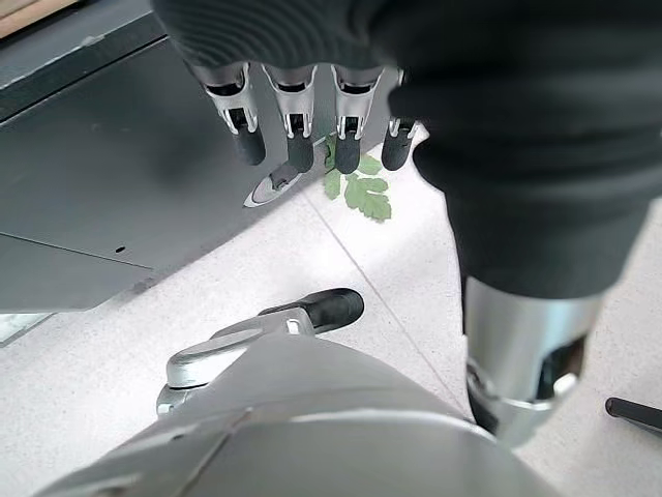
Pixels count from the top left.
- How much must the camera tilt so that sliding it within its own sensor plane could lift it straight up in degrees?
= 71
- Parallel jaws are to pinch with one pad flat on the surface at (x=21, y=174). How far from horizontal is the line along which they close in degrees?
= 7
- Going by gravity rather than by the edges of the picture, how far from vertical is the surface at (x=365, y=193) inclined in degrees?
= 88
